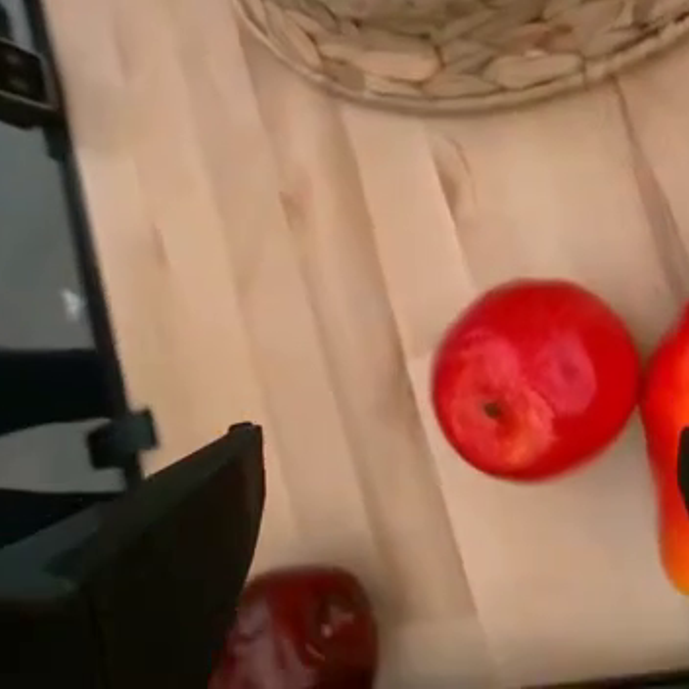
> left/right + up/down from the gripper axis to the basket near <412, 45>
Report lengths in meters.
0.015 m left; 0.082 m up
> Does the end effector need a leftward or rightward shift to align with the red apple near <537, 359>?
right
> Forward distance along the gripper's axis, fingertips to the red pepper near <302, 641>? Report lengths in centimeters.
11.3 cm
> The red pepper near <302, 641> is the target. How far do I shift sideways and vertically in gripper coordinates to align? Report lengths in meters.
0.062 m left; 0.162 m down
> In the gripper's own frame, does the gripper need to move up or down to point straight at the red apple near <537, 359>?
down
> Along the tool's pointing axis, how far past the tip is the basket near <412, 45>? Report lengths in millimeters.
238 mm
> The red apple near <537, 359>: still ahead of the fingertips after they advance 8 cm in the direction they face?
yes
